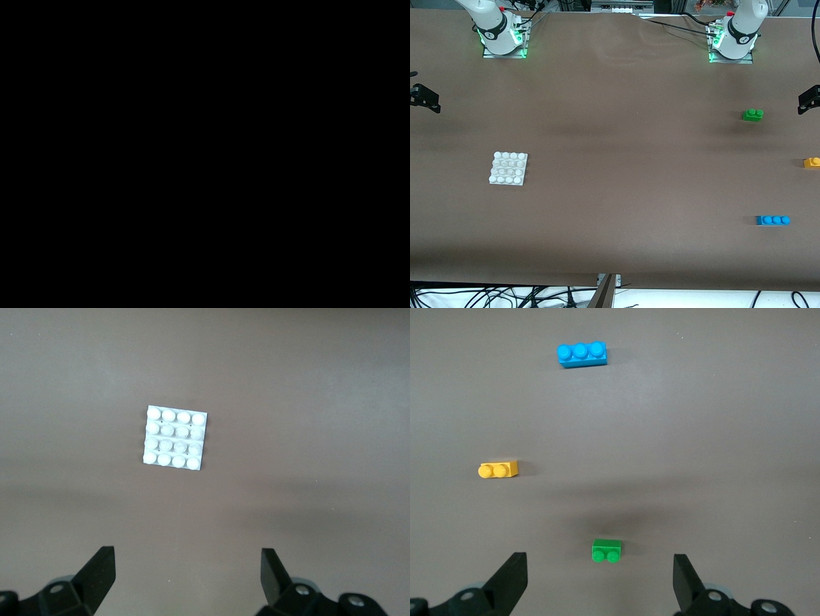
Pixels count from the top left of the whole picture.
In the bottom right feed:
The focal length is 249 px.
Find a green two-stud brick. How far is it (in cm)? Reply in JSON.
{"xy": [607, 550], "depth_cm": 53.6}
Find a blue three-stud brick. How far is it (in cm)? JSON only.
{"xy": [582, 354], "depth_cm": 46.9}
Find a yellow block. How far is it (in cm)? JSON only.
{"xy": [498, 470], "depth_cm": 50.6}
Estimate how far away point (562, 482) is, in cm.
56.1
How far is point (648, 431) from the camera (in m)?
0.541
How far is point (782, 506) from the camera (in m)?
0.558
